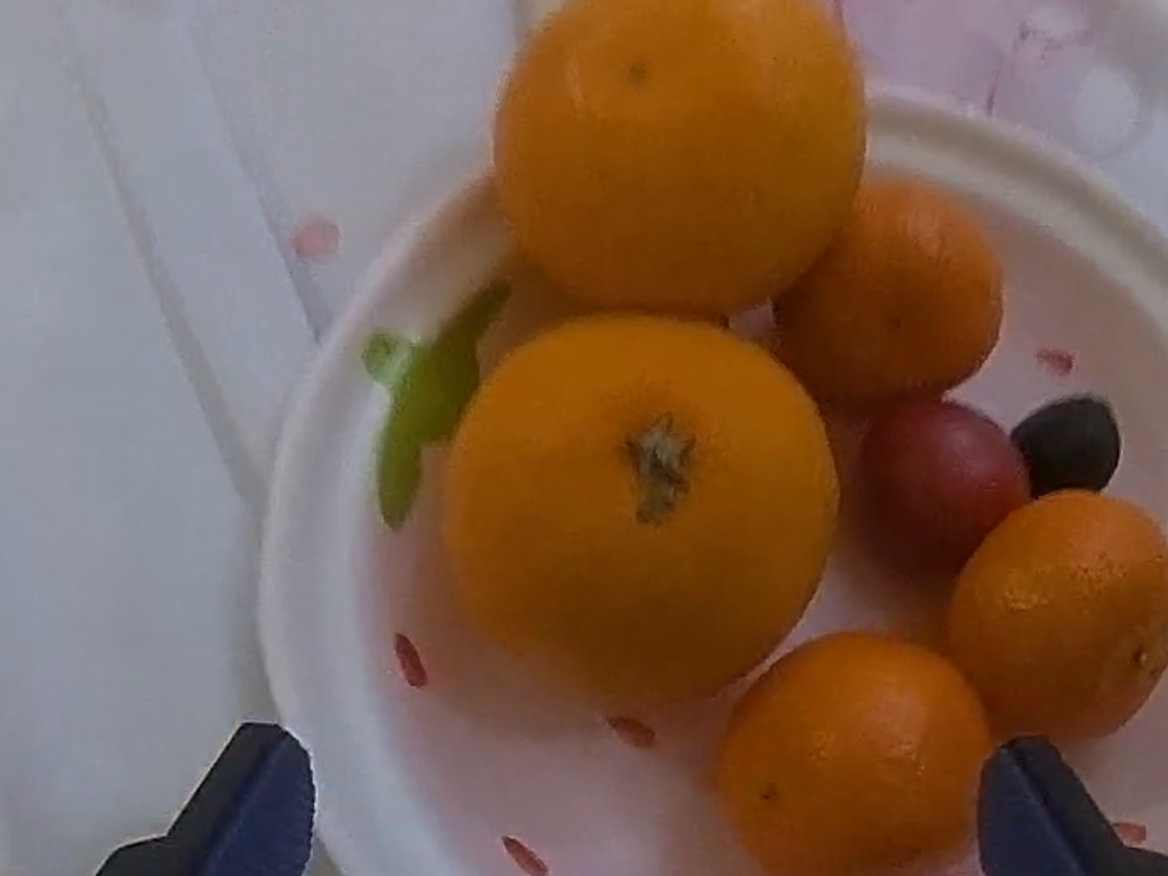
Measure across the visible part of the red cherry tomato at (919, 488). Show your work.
Real span ~ 3.0 cm
Edges: (870, 538), (989, 419)
Apparent span = sqrt((989 - 870)**2 + (538 - 419)**2) = 168 px
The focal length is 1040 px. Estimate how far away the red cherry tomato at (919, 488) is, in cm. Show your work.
Distance from the camera = focal length * real span / apparent span = 1040 * 3.0 / 168 = 18.6 cm
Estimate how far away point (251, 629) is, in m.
0.17
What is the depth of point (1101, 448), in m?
0.19
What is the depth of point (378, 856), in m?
0.14
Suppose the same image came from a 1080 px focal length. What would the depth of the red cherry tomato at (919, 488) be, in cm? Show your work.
Distance from the camera = focal length * real span / apparent span = 1080 * 3.0 / 168 = 19.3 cm
